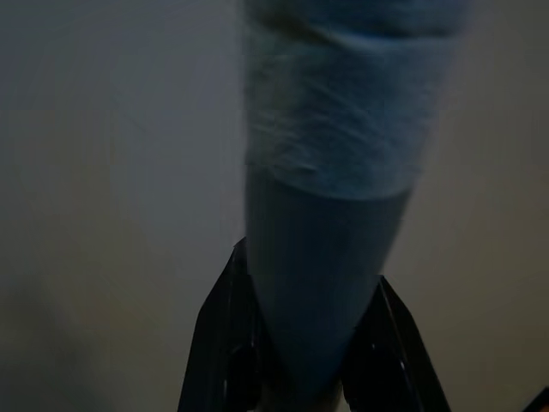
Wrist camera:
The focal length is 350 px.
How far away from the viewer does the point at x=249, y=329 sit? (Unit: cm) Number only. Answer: 6.3
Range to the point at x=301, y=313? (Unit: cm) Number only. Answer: 6.8
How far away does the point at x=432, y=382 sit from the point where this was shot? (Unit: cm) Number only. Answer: 6.4
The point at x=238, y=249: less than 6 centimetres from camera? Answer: no
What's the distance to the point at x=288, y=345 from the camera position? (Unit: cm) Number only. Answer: 6.8
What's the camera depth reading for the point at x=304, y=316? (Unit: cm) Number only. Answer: 6.8
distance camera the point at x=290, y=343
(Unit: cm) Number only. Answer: 6.8
